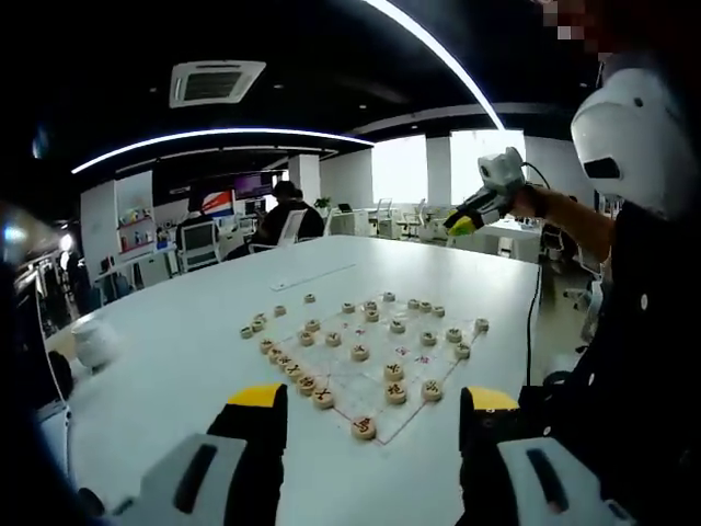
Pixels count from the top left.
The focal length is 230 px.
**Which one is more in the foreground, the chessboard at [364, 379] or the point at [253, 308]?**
The chessboard at [364, 379].

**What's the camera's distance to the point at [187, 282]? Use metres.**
0.702 m.

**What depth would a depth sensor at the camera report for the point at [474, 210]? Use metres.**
0.355 m.

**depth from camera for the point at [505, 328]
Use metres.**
0.361 m.

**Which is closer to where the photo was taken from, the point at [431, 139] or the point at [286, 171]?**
The point at [431, 139].

